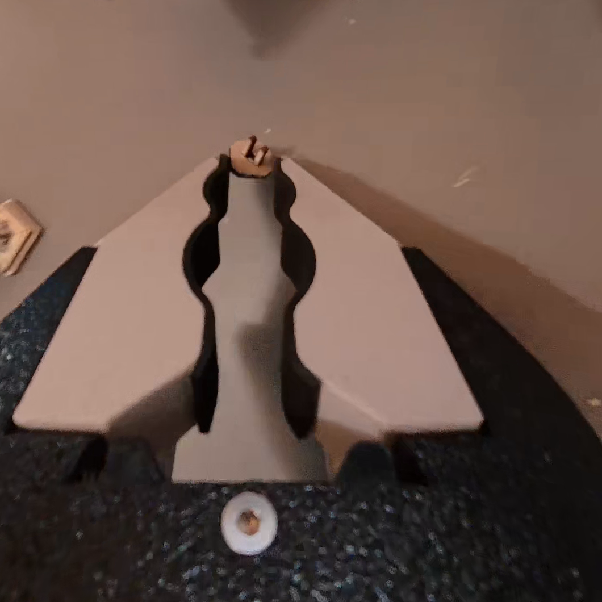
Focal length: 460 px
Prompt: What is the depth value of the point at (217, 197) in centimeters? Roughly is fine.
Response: In camera coordinates, the point at (217, 197) has a depth of 12 cm.

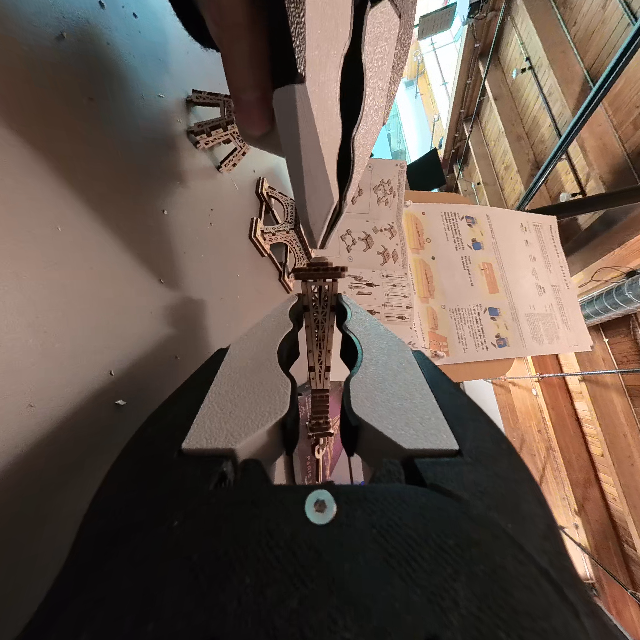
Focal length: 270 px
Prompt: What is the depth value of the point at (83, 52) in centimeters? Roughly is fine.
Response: In camera coordinates, the point at (83, 52) has a depth of 11 cm.

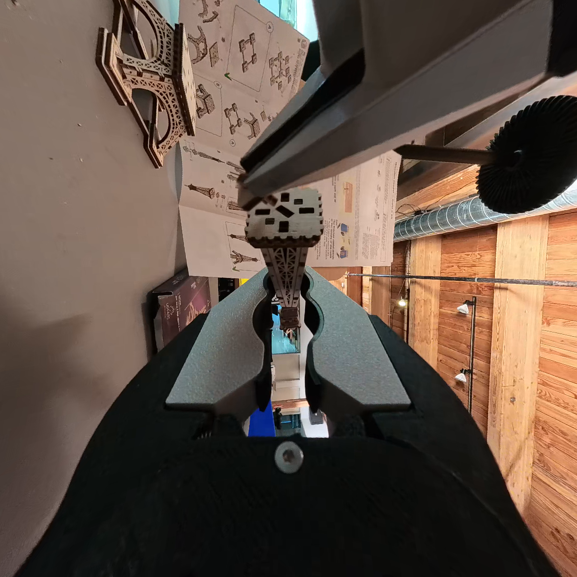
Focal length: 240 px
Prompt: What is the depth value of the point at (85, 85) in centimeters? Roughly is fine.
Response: In camera coordinates, the point at (85, 85) has a depth of 12 cm.

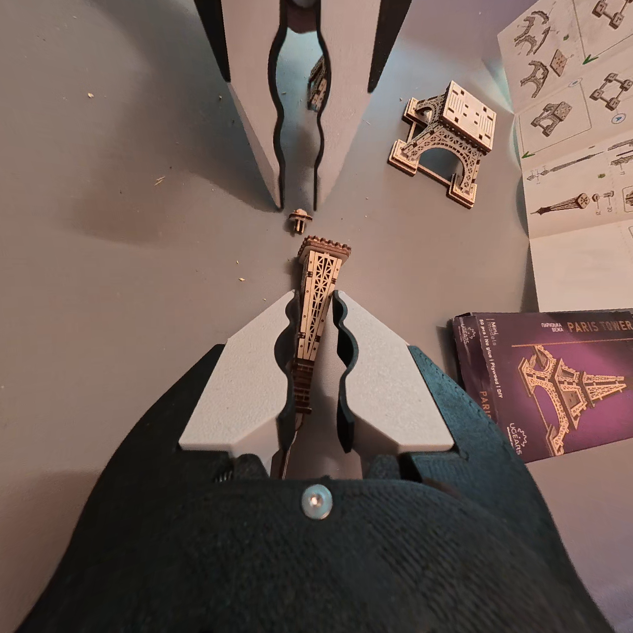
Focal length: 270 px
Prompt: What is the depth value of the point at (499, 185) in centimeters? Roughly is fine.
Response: In camera coordinates, the point at (499, 185) has a depth of 25 cm.

